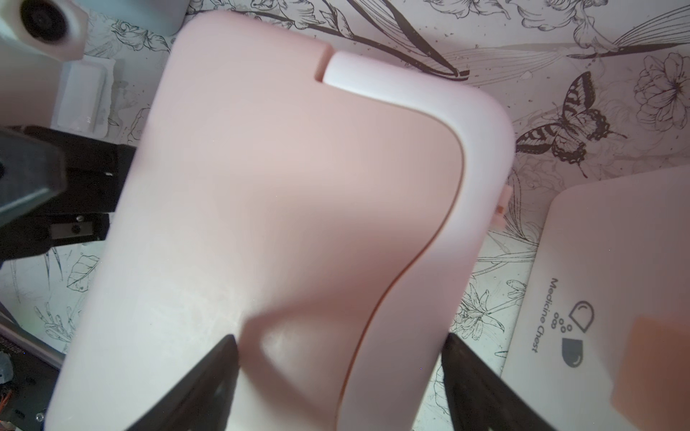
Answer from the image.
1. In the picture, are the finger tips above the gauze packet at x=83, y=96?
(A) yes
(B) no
B
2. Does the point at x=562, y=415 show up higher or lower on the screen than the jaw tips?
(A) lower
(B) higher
A
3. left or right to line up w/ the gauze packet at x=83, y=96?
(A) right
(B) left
B
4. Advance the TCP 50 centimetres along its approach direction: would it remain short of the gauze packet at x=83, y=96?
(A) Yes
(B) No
B
